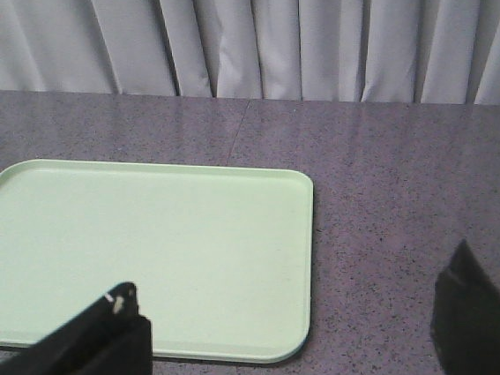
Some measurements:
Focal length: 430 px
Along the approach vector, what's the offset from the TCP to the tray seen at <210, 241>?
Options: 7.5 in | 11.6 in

11.6 in

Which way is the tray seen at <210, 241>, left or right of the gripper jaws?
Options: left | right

left

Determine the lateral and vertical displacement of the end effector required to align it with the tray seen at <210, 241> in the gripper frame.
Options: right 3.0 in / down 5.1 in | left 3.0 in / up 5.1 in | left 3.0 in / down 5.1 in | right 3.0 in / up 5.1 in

left 3.0 in / down 5.1 in

